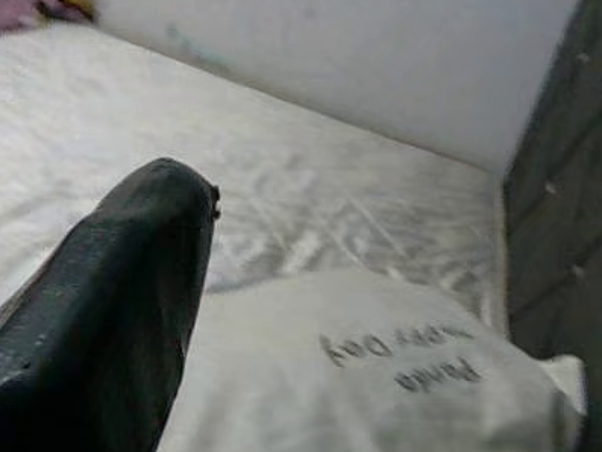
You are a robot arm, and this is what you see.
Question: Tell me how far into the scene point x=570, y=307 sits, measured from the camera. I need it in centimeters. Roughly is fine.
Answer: Depth: 63 cm.

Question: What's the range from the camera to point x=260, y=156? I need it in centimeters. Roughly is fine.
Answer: Its depth is about 113 cm.

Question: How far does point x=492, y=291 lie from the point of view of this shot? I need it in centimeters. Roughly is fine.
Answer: Looks like 92 cm.

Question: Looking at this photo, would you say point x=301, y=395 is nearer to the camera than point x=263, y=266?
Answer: Yes

